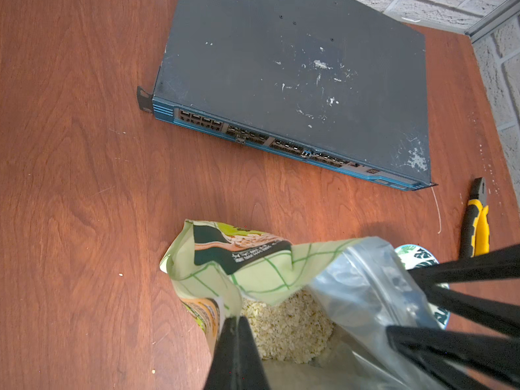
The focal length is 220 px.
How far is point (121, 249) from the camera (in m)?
0.267
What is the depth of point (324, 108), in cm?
32.7
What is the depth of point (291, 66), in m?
0.327
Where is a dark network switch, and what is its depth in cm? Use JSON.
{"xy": [295, 81], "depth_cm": 32.3}
